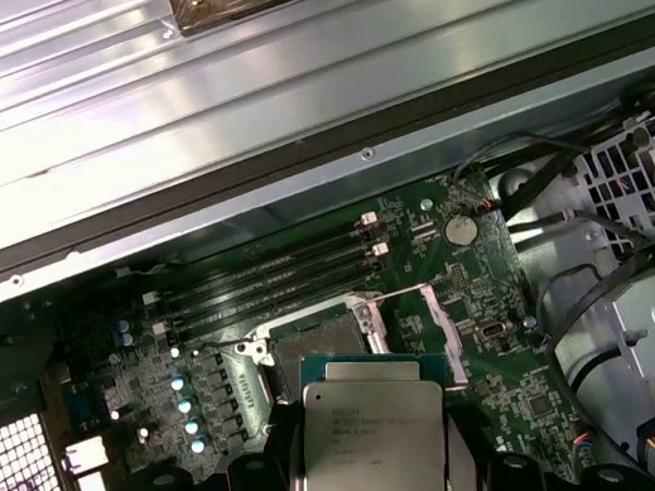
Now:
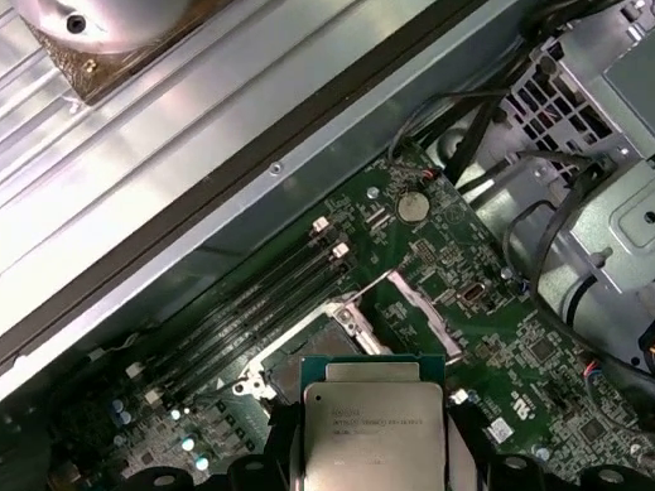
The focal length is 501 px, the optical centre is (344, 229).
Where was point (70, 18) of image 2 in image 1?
out of view
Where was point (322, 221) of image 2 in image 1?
[372, 216]
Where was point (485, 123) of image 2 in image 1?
[554, 173]
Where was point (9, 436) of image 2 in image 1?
[22, 321]
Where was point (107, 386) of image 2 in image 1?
[120, 305]
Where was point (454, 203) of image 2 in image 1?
[501, 240]
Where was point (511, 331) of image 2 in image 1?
[516, 378]
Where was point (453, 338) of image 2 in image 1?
[463, 367]
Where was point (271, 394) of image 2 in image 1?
[270, 363]
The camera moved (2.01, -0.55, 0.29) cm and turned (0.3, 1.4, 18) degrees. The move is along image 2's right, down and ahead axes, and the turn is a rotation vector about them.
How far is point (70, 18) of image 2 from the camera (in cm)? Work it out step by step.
In image 1: out of view, so can't triangulate
Estimated depth ≈ 33.0 cm
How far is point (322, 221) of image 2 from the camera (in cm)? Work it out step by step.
In image 1: (372, 216)
Lens distortion: small
Corrected for the turn = (372, 216) rotated by (-0.3, -1.4, -18) degrees = (355, 212)
Disparity in x = 355 - 322 = 33 px
Pixels from centre = 355 - 344 = 11 px
Depth = (focal length × move right - pixels from centre × move ahead) / disparity = (501 × 2.01 - 11 × 0.29) / 33 = (1007.01 - 3.19) / 33 = 1003.82 / 33 = 30.4 cm
